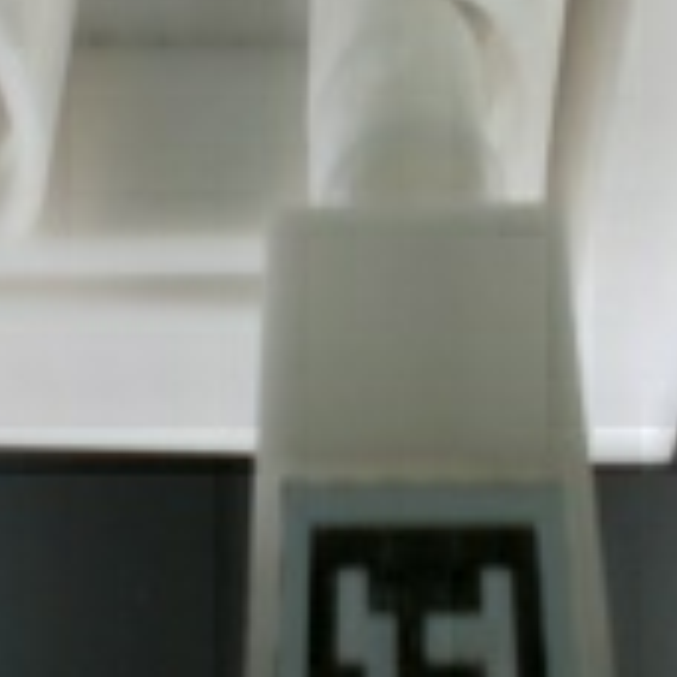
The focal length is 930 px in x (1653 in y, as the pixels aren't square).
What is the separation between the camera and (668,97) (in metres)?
0.12

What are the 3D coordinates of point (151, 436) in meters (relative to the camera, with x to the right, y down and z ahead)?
(-0.031, 0.009, 0.156)

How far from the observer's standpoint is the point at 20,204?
5.37 inches

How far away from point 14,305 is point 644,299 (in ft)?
0.31

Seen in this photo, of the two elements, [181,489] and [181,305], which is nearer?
[181,305]

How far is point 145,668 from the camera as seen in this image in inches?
9.62

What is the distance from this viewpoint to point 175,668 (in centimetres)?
24.4

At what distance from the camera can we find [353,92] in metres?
0.10

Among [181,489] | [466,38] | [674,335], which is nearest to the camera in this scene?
[466,38]

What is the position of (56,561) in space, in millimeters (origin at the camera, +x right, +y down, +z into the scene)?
(-66, 30, 224)

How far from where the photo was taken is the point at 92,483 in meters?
0.21

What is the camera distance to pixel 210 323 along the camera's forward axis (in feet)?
0.48

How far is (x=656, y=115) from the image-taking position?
0.412ft

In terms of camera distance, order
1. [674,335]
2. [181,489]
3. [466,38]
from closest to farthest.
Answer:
[466,38] < [674,335] < [181,489]

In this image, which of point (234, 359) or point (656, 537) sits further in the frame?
point (656, 537)

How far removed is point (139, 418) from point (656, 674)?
0.15 m

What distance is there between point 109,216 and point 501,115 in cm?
6.0

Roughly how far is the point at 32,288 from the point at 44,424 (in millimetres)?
17

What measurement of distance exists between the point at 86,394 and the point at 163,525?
0.219 ft

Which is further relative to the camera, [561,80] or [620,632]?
[620,632]

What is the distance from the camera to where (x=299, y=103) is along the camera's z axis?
15.1 cm

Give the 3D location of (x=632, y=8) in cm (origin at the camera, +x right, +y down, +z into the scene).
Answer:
(3.7, -2.4, 11.8)

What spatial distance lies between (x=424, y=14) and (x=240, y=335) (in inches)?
1.91
